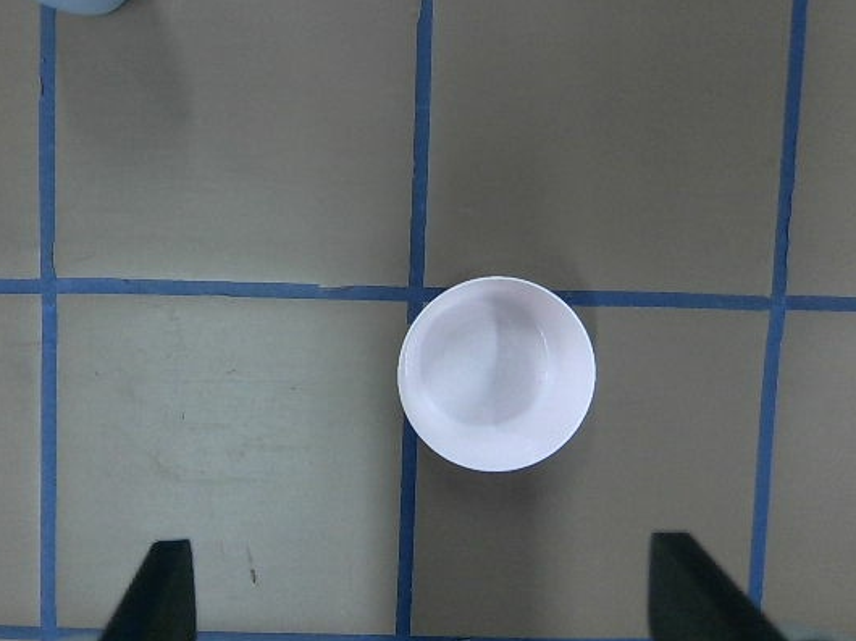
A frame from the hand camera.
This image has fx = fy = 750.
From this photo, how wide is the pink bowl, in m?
0.122 metres
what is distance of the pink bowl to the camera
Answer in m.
0.496 metres
